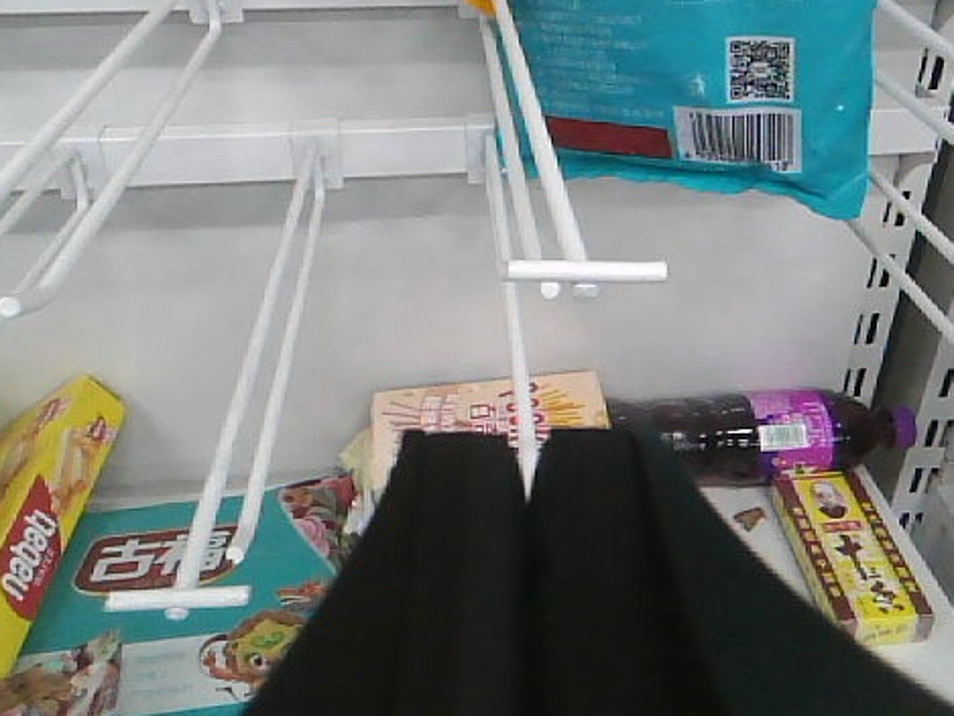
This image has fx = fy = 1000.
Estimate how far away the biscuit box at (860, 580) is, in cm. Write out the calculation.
Real size: about 11.9 cm
Edge pixels: (807, 474), (891, 641)
Size in pixels = sqrt((891 - 807)^2 + (641 - 474)^2) = 187 px
Distance from the camera = focal length * real size / size in pixels = 1000 * 11.9 / 187 = 63.6 cm
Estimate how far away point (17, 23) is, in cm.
51.0
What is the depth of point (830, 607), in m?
0.591
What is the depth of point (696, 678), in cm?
6.9
